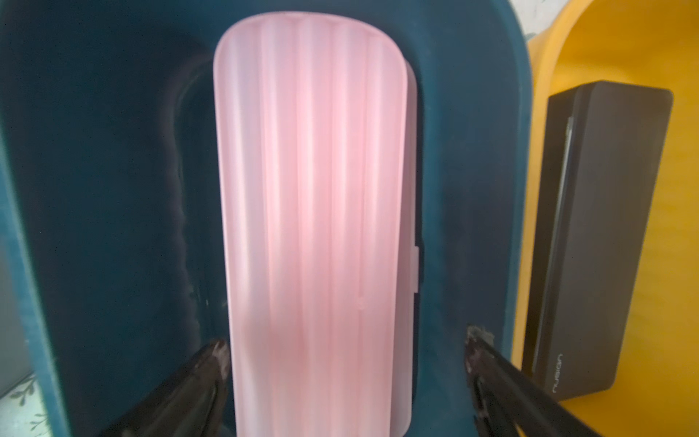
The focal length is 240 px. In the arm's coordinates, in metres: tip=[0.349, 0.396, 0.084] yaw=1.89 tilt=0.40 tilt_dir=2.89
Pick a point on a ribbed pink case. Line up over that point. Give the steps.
Ribbed pink case: at (314, 212)
Going straight down, the gripper lands at: (340, 330)
Error right in the picture ≈ -0.011 m
Error up in the picture ≈ 0.050 m
Picture right, in the arm's axes = (cos(yaw), sin(yaw)) = (cos(1.89), sin(1.89)) = (-0.314, 0.949)
Picture up, in the arm's axes = (-sin(yaw), cos(yaw)) = (-0.949, -0.314)
Move = error right * picture right + error up * picture up = -0.011 * (-0.314, 0.949) + 0.050 * (-0.949, -0.314) = (-0.044, -0.026) m
Target = tip + move = (0.349, 0.396) + (-0.044, -0.026) = (0.305, 0.370) m
Distance to move = sqrt((-0.044)^2 + (-0.026)^2) = 0.051 m
Lined up before the move (within 0.02 m)? 0.051 >= 0.02, so no
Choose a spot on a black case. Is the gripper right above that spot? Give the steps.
Black case: at (597, 235)
Going straight down, the gripper lands at: (340, 330)
Error right in the picture ≈ 0.172 m
Error up in the picture ≈ 0.030 m
Picture right, in the arm's axes = (cos(yaw), sin(yaw)) = (cos(1.89), sin(1.89)) = (-0.314, 0.949)
Picture up, in the arm's axes = (-sin(yaw), cos(yaw)) = (-0.949, -0.314)
Move = error right * picture right + error up * picture up = 0.172 * (-0.314, 0.949) + 0.030 * (-0.949, -0.314) = (-0.082, 0.154) m
Target = tip + move = (0.349, 0.396) + (-0.082, 0.154) = (0.267, 0.550) m
Distance to move = sqrt((-0.082)^2 + 0.154^2) = 0.174 m
Lined up (within 0.02 m)? 0.174 >= 0.02, so no
